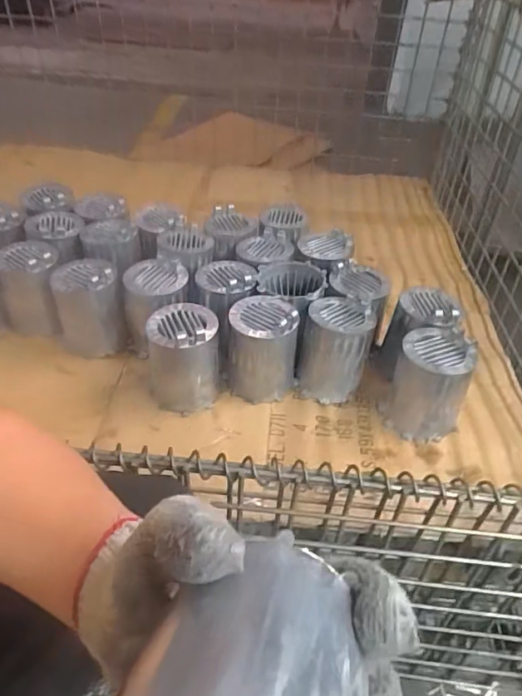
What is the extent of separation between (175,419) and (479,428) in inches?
15.15

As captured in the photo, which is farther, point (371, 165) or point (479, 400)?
point (371, 165)

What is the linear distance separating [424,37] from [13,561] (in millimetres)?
1175

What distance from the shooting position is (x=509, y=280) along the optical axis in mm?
781

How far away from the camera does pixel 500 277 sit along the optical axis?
0.816 metres

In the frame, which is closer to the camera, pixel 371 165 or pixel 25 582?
pixel 25 582

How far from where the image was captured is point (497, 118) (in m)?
0.880

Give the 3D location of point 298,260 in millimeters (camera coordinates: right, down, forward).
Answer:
(54, -126, 717)

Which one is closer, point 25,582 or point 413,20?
point 25,582

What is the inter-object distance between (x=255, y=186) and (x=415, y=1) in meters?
0.499

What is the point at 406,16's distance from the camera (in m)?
1.007

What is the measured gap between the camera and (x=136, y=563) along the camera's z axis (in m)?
0.234

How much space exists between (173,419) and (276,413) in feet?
0.435

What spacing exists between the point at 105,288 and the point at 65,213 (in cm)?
20.6

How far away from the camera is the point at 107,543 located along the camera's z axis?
0.280 metres

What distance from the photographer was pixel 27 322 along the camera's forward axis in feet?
2.394

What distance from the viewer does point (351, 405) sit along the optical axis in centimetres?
66.6

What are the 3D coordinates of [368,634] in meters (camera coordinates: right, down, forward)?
(0.041, 0.110, 0.193)

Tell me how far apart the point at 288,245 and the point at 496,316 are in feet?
1.173

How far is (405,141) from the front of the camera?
4.150 ft

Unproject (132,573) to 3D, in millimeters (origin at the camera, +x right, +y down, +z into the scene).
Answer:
(-60, 105, 234)

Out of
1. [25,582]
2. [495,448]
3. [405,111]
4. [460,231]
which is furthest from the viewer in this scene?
[405,111]

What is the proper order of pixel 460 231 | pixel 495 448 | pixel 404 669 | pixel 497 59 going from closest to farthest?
pixel 495 448 < pixel 404 669 < pixel 497 59 < pixel 460 231
